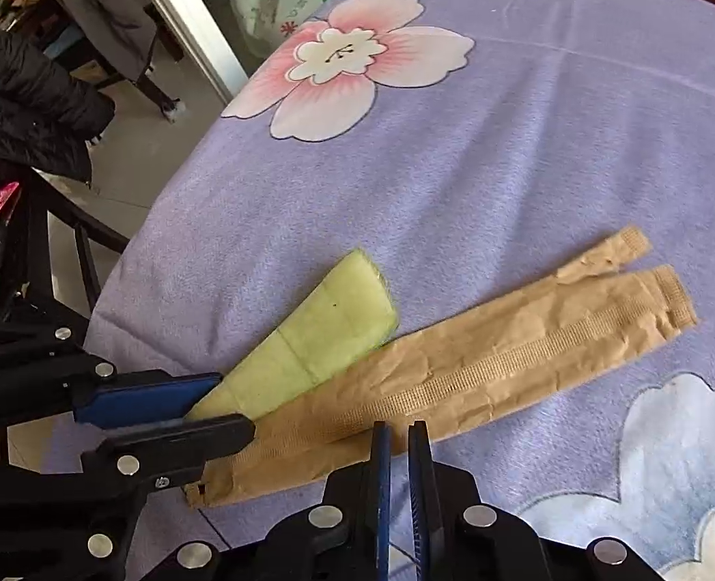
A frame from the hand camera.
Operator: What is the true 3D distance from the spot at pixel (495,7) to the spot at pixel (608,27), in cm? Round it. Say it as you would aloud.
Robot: Eight centimetres
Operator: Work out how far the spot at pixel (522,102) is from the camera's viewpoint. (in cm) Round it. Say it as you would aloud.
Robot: Eighteen centimetres
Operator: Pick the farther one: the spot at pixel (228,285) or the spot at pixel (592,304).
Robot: The spot at pixel (228,285)
